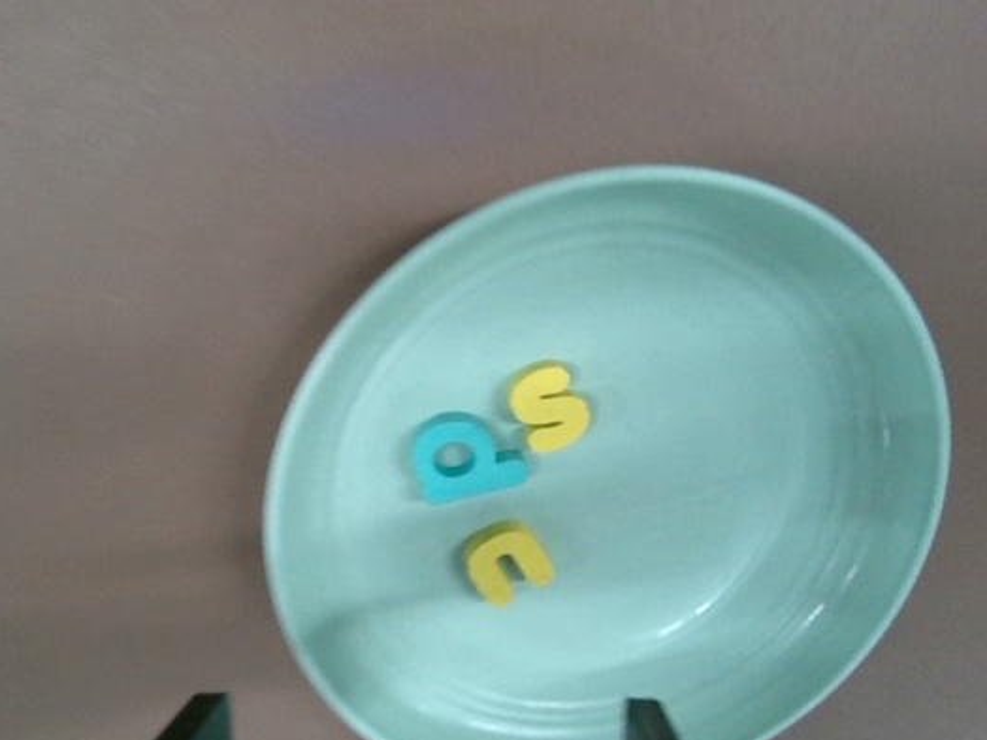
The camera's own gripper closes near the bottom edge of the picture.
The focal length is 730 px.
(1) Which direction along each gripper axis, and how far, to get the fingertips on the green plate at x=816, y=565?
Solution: Travel 4.8 inches right, 0.5 inches up and 3.1 inches forward.
